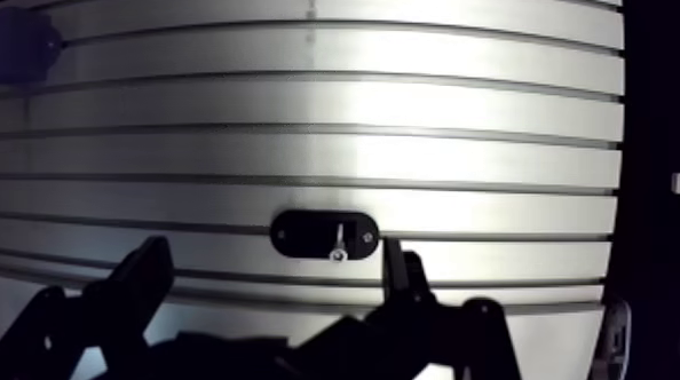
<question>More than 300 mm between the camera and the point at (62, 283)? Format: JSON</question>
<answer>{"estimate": true}</answer>
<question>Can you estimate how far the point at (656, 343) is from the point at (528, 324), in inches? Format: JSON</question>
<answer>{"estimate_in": 14.5}</answer>
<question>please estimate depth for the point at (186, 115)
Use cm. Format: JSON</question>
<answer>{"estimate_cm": 41.0}</answer>
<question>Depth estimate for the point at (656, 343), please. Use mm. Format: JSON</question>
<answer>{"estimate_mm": 549}</answer>
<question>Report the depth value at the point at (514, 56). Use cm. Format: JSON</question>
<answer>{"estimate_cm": 38.5}</answer>
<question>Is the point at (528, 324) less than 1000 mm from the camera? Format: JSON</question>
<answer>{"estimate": true}</answer>
